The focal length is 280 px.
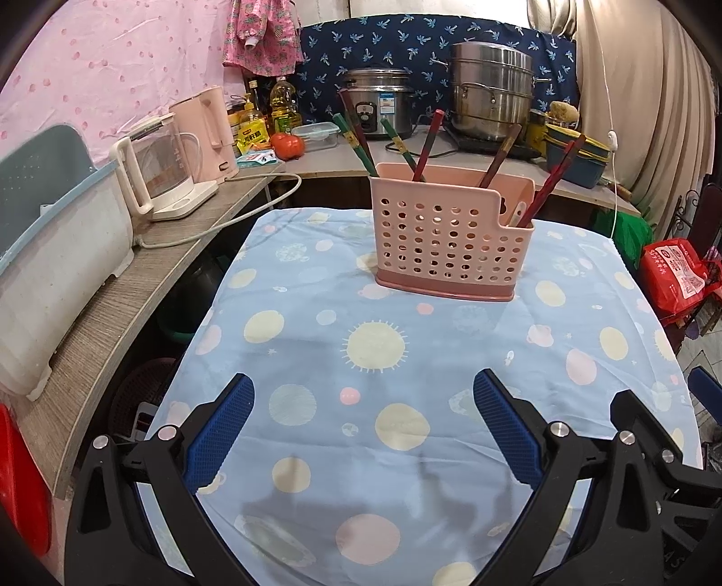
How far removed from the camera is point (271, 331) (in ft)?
1.039

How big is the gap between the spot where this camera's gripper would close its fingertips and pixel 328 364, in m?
0.157

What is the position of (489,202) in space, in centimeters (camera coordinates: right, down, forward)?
(12.5, -8.9, 24.1)

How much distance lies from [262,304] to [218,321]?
2.65 inches

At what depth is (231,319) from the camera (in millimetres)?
336

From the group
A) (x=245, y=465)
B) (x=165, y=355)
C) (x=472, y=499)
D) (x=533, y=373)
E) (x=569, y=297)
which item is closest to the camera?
(x=472, y=499)

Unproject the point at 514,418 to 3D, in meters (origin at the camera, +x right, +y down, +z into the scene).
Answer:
(0.047, 0.039, 0.069)

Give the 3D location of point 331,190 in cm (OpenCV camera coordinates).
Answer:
(-8.7, -29.4, 76.2)

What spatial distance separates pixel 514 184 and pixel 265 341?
34.6 centimetres

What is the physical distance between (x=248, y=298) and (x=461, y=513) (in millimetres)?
356

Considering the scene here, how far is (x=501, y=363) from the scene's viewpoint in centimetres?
25.6

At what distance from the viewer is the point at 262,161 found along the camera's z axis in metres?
0.654

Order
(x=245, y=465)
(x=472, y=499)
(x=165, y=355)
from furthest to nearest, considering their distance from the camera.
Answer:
(x=165, y=355) → (x=245, y=465) → (x=472, y=499)

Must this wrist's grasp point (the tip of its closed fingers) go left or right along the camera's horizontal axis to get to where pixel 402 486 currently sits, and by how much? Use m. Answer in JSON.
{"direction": "right", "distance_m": 0.034}

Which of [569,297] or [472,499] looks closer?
[472,499]

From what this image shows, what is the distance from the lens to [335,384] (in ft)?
0.858

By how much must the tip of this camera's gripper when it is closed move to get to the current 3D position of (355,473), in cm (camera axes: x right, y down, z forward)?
(-0.4, 11.5, 6.4)

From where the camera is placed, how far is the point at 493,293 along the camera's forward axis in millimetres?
320

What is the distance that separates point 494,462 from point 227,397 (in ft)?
0.721

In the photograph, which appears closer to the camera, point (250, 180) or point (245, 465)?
point (245, 465)

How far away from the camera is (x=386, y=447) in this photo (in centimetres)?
21.0

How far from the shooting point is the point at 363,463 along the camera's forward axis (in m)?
0.201

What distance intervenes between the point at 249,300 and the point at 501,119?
81.1cm

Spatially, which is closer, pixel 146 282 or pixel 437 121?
pixel 437 121

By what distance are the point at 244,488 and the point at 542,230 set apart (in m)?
0.590

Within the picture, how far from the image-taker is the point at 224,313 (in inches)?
13.66

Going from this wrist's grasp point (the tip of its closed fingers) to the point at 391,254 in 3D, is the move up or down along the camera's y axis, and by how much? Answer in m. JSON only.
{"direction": "up", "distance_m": 0.080}
